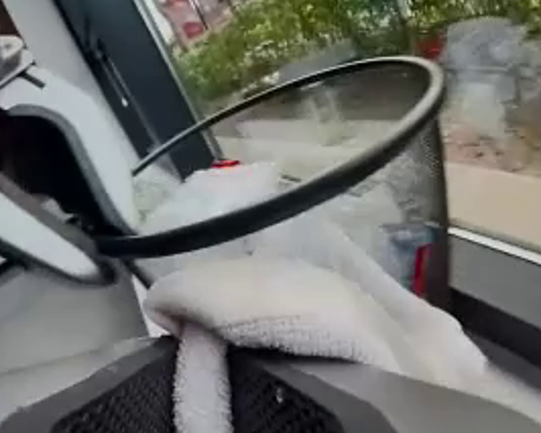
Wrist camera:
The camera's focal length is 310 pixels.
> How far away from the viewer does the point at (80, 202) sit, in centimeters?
Roughly 13.9 centimeters.
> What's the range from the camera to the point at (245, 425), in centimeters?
Roughly 9.2 centimeters.
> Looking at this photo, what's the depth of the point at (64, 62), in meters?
Roughly 1.134 meters.
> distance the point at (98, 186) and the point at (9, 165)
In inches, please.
Roughly 2.3 inches.
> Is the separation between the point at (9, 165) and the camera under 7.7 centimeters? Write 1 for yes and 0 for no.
0
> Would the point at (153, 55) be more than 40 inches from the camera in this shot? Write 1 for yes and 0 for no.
0
